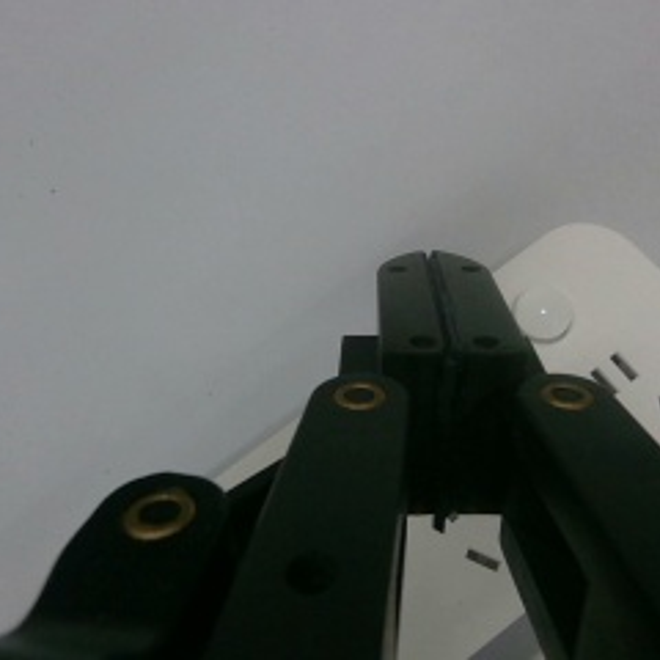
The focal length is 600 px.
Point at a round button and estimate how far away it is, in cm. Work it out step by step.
Position in the image: (545, 312)
Endpoints: (528, 289), (560, 337)
Size in pixels = √((560 - 528)² + (337 - 289)²) = 58 px
Physical size ≈ 1.5 cm
Depth = focal length × physical size / size in pixels = 600 × 1.5 / 58 = 15.5 cm
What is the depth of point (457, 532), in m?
0.14
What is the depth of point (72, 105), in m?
0.23
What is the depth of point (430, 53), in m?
0.22
